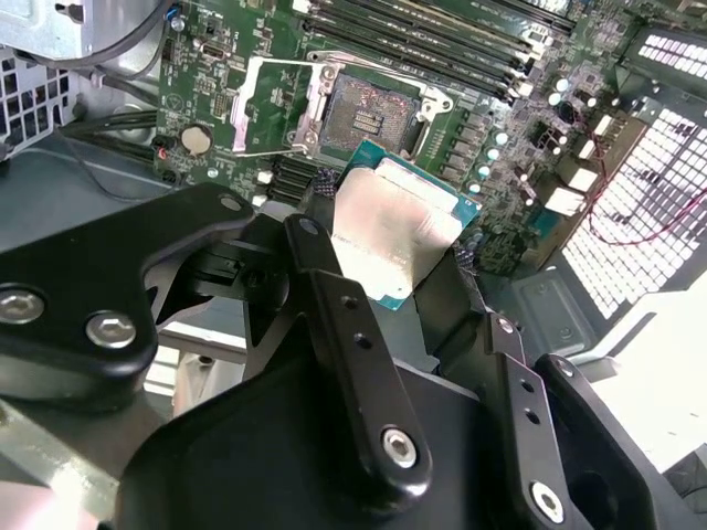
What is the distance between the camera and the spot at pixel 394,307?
164 mm.
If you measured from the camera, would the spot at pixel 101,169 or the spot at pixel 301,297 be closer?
The spot at pixel 301,297.
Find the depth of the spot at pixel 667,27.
239 mm.
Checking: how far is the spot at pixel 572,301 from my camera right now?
290 mm.
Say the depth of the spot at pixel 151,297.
85 mm.
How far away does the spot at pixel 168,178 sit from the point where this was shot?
332 mm.
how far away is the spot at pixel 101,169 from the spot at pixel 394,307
270 mm.
